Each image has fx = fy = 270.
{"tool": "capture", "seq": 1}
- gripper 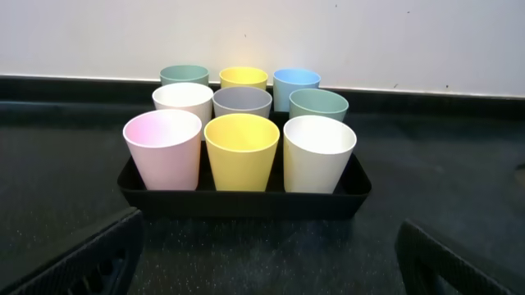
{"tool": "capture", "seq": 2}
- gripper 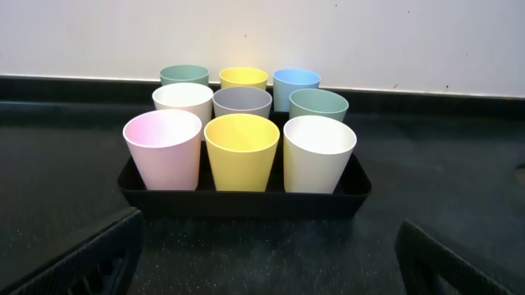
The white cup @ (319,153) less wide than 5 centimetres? nope
